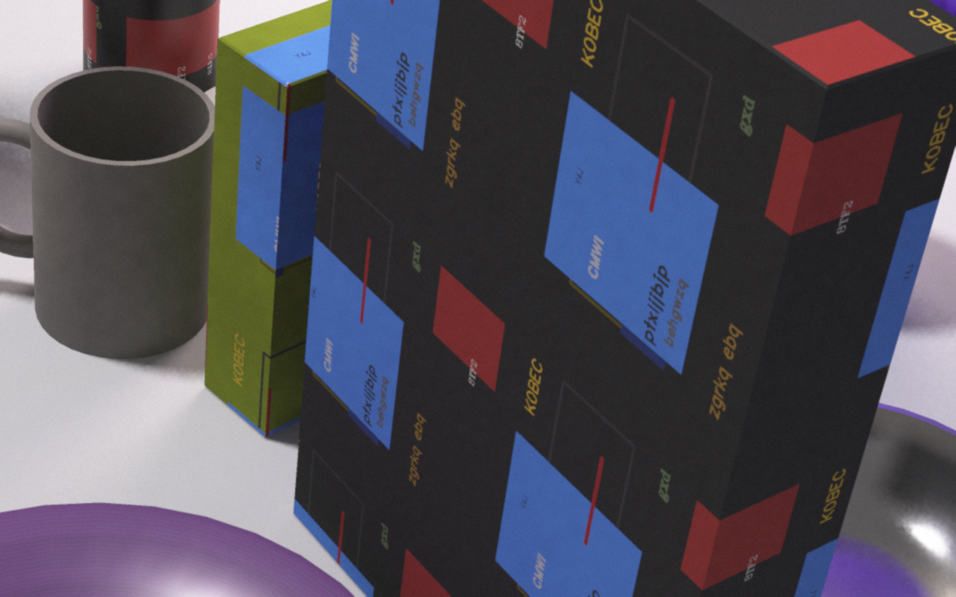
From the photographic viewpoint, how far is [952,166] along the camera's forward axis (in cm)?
104.5

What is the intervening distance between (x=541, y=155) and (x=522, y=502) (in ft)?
0.405

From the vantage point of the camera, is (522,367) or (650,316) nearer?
(650,316)

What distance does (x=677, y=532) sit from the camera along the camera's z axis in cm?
57.9

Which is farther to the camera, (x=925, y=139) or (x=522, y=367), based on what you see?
(x=522, y=367)

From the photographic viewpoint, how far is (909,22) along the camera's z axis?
0.507 m

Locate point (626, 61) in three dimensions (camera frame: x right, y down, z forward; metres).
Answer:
(0.039, -0.063, 0.536)

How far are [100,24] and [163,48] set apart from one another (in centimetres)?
3.2

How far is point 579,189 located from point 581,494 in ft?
0.330

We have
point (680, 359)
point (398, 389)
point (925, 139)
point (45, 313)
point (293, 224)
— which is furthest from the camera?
point (45, 313)

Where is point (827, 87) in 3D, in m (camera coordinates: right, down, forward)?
(0.082, -0.050, 0.477)

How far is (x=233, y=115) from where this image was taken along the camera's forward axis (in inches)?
29.55

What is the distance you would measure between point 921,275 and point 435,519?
36.2cm

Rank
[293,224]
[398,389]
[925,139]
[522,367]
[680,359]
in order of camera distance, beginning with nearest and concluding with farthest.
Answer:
[925,139]
[680,359]
[522,367]
[398,389]
[293,224]

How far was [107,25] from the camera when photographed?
964 millimetres

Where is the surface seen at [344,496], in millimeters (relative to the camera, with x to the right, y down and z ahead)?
(-49, 73, 744)

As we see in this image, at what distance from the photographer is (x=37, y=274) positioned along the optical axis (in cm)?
84.6

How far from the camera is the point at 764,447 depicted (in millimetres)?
553

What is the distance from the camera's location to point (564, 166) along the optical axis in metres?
0.572

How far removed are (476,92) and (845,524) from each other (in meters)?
0.298

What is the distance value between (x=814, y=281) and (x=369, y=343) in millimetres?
214

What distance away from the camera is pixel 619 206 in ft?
1.825

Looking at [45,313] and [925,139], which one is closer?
[925,139]
